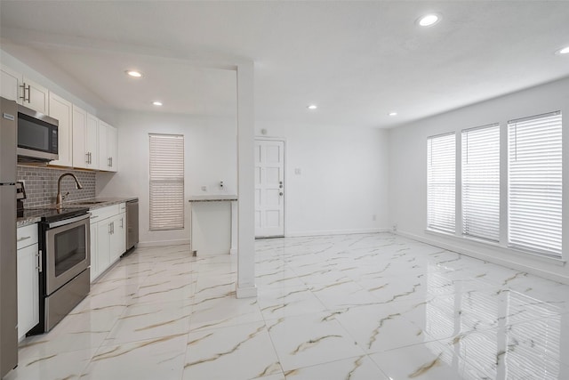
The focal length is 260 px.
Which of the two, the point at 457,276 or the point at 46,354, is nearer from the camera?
the point at 46,354

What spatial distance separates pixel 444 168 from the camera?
15.7 ft

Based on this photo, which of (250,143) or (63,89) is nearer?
(250,143)

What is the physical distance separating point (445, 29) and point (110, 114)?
5.05 meters

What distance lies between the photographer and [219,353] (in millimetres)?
1823

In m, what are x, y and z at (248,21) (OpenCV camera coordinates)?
(-0.29, -1.33, 2.06)

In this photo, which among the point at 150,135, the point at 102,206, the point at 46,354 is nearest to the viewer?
the point at 46,354

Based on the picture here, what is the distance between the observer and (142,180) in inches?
190

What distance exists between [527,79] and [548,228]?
1.88m

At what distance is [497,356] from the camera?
5.91 ft

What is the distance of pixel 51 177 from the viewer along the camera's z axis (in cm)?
331

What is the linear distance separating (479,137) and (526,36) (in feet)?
7.30

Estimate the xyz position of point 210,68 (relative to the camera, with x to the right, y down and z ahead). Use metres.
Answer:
(-0.76, -1.26, 2.68)

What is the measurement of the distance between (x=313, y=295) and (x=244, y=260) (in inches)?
32.4

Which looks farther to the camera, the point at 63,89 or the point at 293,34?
the point at 63,89

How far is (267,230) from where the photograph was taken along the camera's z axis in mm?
5543

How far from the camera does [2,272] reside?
1511mm

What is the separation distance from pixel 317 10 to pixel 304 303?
2.53 meters

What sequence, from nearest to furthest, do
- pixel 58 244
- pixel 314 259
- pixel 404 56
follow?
pixel 58 244, pixel 404 56, pixel 314 259

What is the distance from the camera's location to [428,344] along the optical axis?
1.92 m

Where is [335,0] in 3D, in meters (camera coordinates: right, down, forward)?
(0.36, -1.33, 1.83)

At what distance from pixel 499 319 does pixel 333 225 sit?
3.75 m

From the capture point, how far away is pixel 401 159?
586 centimetres
